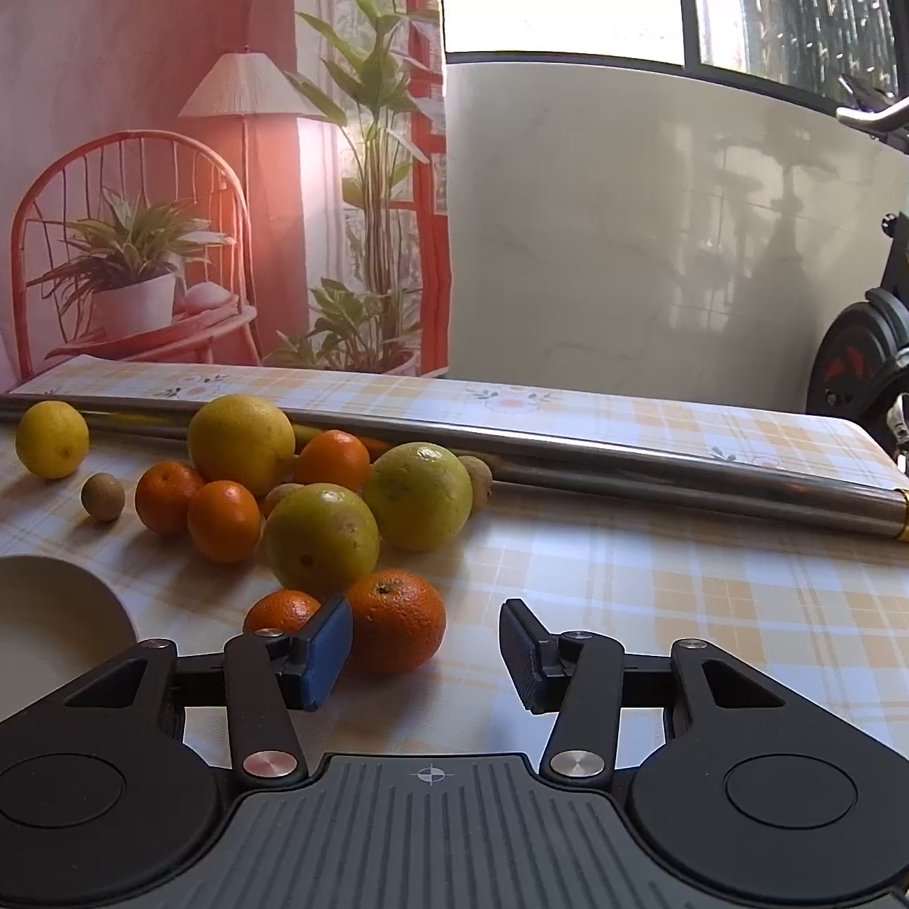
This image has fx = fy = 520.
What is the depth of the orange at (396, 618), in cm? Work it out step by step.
Real size ≈ 3.6 cm
Endpoints: (395, 568), (399, 672)
Size in the image = √((399 - 395)² + (672 - 568)²) = 104 px
Depth = focal length · real size / size in the image = 520 · 3.6 / 104 = 18.0 cm
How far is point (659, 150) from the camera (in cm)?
95.8
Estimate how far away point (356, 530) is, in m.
0.192
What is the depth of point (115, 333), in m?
0.680
